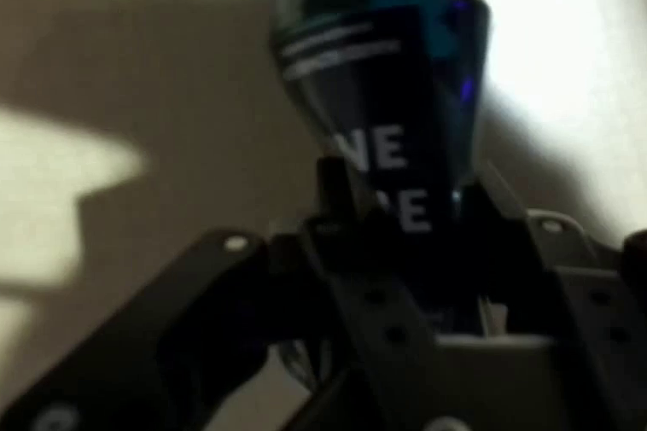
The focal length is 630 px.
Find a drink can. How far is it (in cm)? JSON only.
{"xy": [381, 44], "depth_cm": 12.9}
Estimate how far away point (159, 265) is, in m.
0.222
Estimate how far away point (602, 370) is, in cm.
8.0
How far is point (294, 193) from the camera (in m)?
0.217
